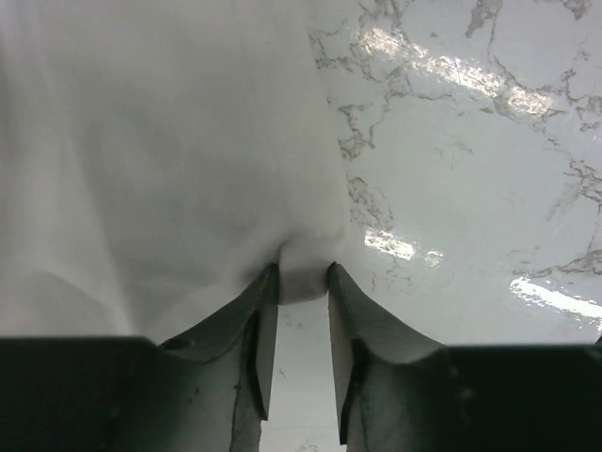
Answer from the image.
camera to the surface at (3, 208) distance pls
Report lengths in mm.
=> approx. 142 mm
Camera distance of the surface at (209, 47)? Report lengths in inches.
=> approx. 4.8 in
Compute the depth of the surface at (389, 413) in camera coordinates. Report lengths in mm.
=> approx. 56 mm
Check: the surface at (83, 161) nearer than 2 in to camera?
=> no
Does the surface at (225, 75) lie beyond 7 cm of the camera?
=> yes
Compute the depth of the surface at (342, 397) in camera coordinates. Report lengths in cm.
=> approx. 9.5 cm
